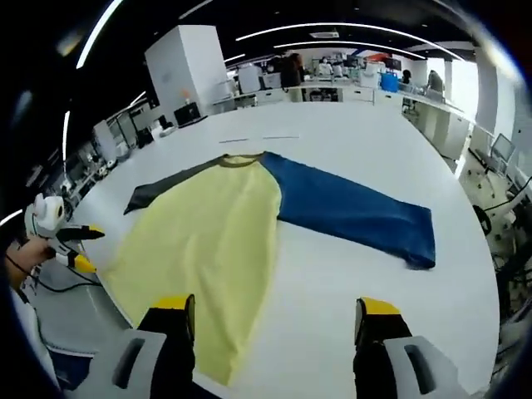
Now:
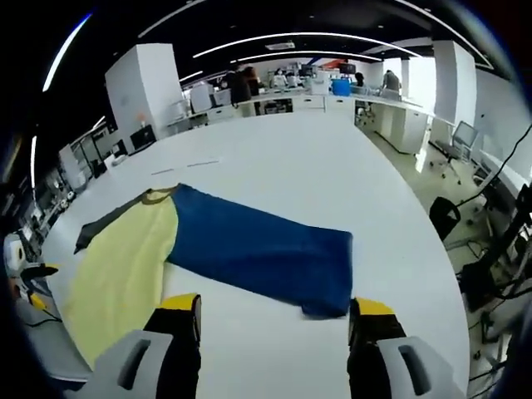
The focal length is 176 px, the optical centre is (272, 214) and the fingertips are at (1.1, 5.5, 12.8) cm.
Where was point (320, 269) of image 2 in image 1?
[414, 233]
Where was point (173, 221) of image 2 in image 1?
[272, 183]
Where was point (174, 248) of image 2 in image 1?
[282, 207]
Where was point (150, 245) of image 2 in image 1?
[249, 203]
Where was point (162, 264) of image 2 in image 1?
[275, 220]
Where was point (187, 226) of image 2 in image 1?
[290, 188]
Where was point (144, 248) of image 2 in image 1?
[239, 206]
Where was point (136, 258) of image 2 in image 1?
[230, 215]
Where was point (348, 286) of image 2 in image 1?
[433, 248]
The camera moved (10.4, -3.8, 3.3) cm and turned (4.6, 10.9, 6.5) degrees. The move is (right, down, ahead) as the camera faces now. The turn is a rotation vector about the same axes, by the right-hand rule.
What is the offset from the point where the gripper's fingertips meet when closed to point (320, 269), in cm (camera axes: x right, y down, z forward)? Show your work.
Same point in image 1: (414, 233)
Lens distortion: too large to triangulate
Depth by eye ≈ 17.8 cm
Right of the camera ≈ 5.2 cm
Down from the camera ≈ 5.9 cm
Offset = (right, down, depth) − fingertips = (5.2, 5.9, 17.8) − (1.1, 5.5, 12.8) = (4.1, 0.4, 5.0) cm
Is that point where the fingertips would close? no
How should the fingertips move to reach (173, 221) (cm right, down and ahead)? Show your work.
Same point in image 1: (272, 183)
Lens distortion: too large to triangulate
Depth by eye ≈ 26.6 cm
Right of the camera ≈ -16.9 cm
Down from the camera ≈ 1.1 cm
Offset = (right, down, depth) − fingertips = (-16.9, 1.1, 26.6) − (1.1, 5.5, 12.8) = (-18.0, -4.4, 13.8) cm
Is that point where the fingertips would close? no
